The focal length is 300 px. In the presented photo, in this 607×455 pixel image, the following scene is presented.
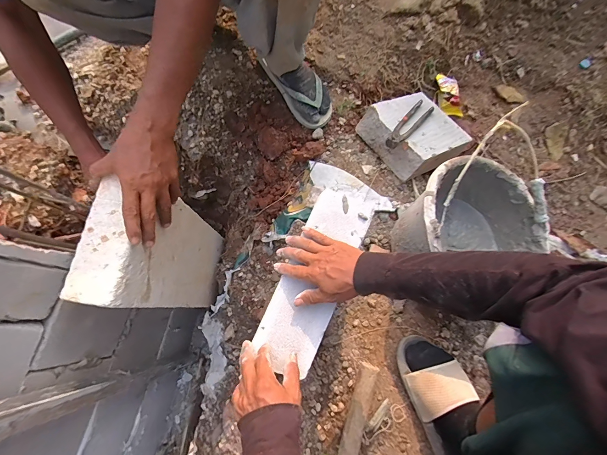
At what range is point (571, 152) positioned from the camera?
0.914m

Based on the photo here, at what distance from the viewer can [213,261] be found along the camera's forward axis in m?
0.811

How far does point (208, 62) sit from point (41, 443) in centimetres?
85.6

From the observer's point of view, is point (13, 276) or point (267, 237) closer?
point (13, 276)

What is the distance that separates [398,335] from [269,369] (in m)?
0.337

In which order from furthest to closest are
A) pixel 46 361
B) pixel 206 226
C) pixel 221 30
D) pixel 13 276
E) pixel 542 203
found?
1. pixel 221 30
2. pixel 206 226
3. pixel 542 203
4. pixel 46 361
5. pixel 13 276

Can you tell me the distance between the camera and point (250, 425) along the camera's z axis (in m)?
0.376

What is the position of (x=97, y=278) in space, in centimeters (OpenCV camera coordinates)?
(-28.0, 6.9, 41.2)

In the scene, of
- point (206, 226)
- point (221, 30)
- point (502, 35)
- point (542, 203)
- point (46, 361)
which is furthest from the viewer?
point (502, 35)

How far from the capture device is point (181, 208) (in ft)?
1.882

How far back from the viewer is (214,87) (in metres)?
0.803

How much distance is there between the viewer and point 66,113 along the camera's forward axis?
23.22 inches

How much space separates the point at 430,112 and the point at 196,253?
26.78 inches

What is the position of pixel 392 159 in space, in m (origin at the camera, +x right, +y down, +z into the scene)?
(0.216, -0.166, 0.739)

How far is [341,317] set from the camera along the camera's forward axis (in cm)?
66.9

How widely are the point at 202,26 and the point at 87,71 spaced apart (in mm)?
586

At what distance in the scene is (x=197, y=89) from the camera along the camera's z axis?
82.5cm

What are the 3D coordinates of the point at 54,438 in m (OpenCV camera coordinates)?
(-0.402, 0.340, 0.489)

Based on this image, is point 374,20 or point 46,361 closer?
point 46,361

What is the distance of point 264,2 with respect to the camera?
45.8 cm

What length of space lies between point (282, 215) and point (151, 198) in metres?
0.341

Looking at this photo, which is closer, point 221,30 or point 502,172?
point 502,172

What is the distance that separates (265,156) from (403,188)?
0.356 metres
